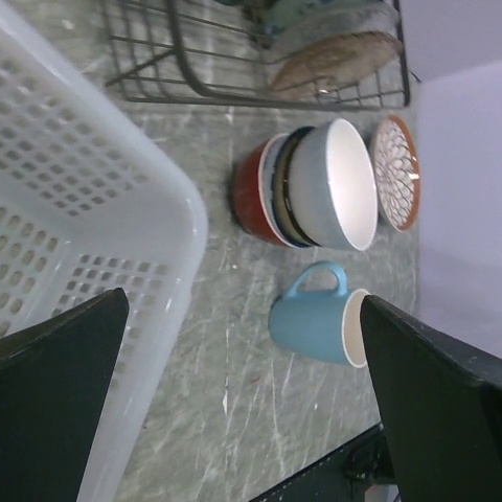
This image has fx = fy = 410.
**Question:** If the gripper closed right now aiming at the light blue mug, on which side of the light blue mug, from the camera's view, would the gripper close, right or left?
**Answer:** left

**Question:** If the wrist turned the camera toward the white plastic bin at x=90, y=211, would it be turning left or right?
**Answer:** left

